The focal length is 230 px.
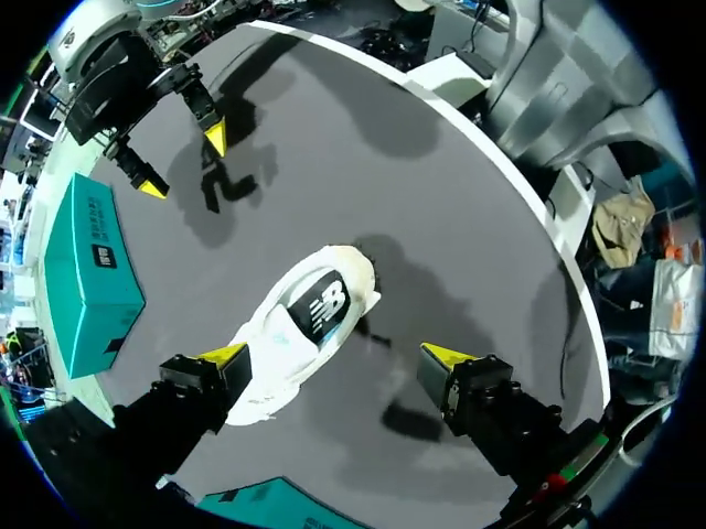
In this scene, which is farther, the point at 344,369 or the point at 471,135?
the point at 471,135

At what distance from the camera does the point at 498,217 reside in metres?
0.293

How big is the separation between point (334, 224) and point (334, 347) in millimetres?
163

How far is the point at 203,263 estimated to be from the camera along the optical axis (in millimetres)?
310

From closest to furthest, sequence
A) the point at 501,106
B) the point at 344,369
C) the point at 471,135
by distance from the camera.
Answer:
the point at 344,369, the point at 471,135, the point at 501,106

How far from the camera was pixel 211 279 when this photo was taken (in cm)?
30.7

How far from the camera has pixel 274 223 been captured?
1.015ft

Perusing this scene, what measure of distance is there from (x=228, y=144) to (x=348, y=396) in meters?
0.438

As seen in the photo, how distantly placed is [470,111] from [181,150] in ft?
2.786

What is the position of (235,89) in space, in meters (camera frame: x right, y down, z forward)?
(-0.229, -0.364, 0.347)

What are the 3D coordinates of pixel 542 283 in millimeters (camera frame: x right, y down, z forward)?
(321, 33, 278)

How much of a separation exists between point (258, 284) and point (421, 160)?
293mm

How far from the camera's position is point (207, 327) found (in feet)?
0.984

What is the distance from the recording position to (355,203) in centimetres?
30.6

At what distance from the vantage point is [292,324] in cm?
20.3

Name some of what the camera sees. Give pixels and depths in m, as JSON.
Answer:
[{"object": "sneaker", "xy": [297, 330], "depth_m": 0.202}]

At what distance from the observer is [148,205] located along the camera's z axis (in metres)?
0.330

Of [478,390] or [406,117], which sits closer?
[478,390]
